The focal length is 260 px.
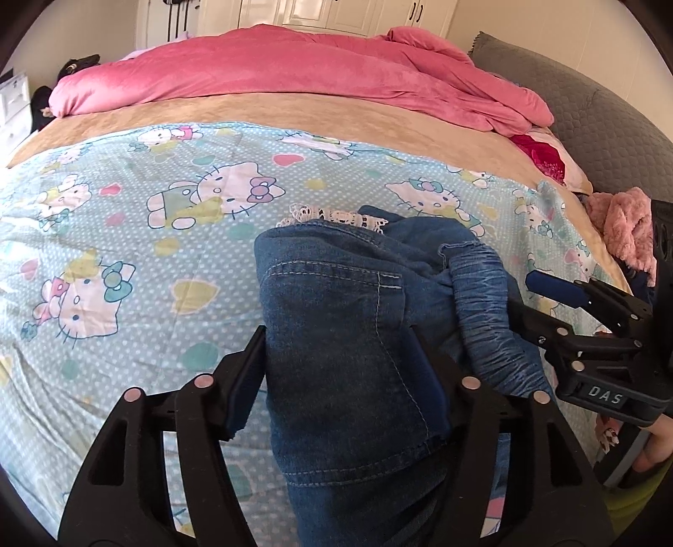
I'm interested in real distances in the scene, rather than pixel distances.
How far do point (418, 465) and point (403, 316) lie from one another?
71 millimetres

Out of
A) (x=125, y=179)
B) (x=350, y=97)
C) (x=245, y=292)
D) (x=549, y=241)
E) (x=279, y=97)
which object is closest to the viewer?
(x=245, y=292)

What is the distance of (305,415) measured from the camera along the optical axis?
0.086 metres

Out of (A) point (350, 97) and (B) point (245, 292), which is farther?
(A) point (350, 97)

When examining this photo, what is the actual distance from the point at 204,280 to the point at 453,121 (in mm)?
784

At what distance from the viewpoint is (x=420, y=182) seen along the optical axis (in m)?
0.303

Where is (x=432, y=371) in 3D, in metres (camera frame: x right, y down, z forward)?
(0.032, 0.035, 0.078)

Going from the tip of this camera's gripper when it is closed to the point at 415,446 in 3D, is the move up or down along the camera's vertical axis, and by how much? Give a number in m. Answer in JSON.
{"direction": "down", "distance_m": 0.033}

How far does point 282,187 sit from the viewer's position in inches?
9.31

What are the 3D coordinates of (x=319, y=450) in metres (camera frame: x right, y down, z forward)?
(-0.006, 0.066, 0.077)

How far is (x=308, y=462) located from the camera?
0.244ft

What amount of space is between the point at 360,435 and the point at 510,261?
0.261 metres

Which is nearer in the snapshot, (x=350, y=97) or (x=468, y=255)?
(x=468, y=255)

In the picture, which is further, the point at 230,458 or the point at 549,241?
the point at 549,241

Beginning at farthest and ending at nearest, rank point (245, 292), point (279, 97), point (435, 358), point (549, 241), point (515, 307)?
point (279, 97) → point (549, 241) → point (245, 292) → point (515, 307) → point (435, 358)

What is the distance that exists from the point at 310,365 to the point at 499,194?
1.306ft

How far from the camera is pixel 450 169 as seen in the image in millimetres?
337

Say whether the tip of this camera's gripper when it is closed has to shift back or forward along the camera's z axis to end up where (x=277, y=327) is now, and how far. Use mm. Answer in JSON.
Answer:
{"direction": "back", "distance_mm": 24}

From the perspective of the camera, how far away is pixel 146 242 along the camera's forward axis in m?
0.170

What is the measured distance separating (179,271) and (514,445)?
209 mm

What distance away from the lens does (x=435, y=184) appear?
30.8 centimetres

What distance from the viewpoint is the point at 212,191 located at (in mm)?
218

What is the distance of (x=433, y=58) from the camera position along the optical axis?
66.6 centimetres

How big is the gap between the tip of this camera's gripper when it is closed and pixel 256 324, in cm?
5.3

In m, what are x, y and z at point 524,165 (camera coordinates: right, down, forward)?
(0.564, -0.309, 0.581)

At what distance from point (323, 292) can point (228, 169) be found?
0.657 feet

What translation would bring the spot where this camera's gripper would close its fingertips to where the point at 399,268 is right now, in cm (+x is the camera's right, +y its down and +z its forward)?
(3.3, -3.5, 0.3)
